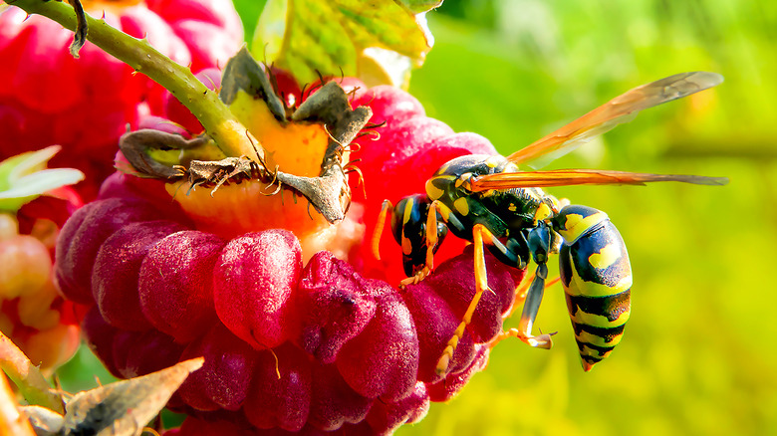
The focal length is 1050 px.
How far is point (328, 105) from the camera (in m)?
0.047
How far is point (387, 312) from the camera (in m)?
0.044
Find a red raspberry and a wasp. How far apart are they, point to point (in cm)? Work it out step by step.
Red raspberry: pixel (287, 289), depth ~ 4.3 cm
Wasp: pixel (540, 224), depth ~ 5.5 cm
Offset across the image ~ 1.2 cm
Depth offset = 5.5 - 4.3 = 1.2 cm
Total distance = sqrt(offset across the image**2 + depth offset**2) = sqrt(1.2**2 + 1.2**2) = 1.7 cm
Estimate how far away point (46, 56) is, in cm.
5.2
